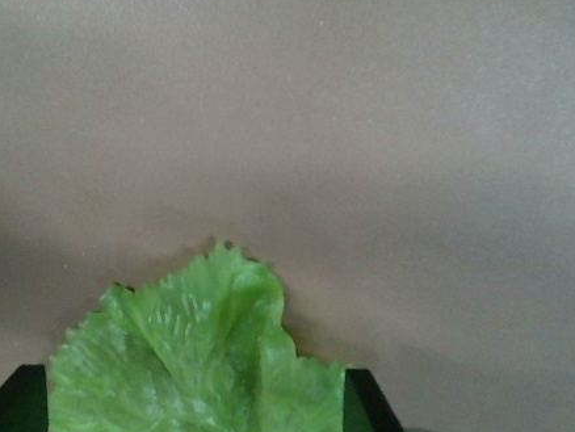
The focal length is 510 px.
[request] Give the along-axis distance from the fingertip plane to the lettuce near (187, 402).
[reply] 0.7in
